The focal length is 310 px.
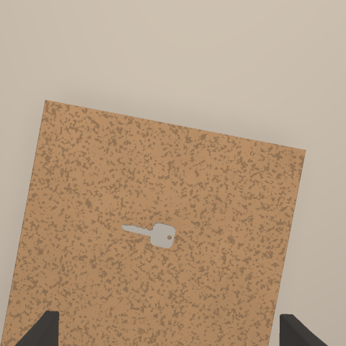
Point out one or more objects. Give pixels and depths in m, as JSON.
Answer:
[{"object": "box", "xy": [144, 188], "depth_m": 0.289}, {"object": "key", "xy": [155, 233], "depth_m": 0.287}]

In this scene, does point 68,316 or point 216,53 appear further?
point 216,53

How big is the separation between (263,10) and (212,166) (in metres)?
0.186

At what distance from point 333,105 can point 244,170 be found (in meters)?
0.140

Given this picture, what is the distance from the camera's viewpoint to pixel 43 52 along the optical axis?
31.8cm

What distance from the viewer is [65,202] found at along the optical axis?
282 millimetres

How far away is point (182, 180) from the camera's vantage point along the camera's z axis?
29.3cm

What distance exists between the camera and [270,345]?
0.349 meters

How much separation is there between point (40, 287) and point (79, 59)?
23.3 cm

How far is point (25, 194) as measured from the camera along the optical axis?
31.9 centimetres

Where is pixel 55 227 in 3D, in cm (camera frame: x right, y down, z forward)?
(-11.0, 5.2, 28.1)

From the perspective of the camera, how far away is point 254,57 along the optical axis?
341 mm

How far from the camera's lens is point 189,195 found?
0.293 m

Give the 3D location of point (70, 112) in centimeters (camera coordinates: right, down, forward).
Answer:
(-9.6, -5.7, 28.1)

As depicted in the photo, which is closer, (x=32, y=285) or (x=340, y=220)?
(x=32, y=285)

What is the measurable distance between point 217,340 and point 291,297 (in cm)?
10.5

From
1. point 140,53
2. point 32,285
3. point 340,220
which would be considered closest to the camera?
point 32,285

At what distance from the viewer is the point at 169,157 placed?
29.1cm
